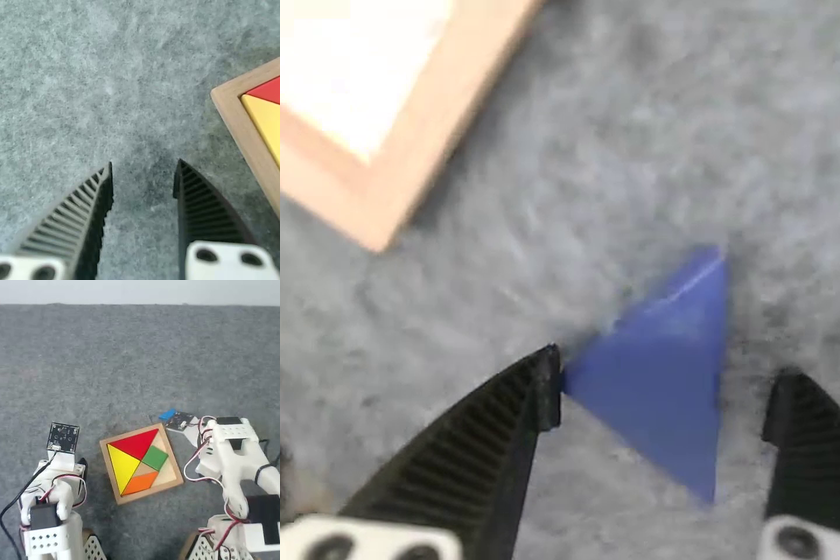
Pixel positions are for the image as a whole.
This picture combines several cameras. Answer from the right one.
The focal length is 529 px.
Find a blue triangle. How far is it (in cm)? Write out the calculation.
Location: (675, 351)
Endpoints: (567, 364), (719, 376)
Span in the image = √((719 − 567)² + (376 − 364)²) = 152 px
Physical span ≈ 3.1 cm
Depth = focal length × physical span / span in the image = 529 × 3.1 / 152 = 10.8 cm
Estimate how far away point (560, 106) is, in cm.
8.9
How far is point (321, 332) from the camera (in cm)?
12.4
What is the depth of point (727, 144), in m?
0.089
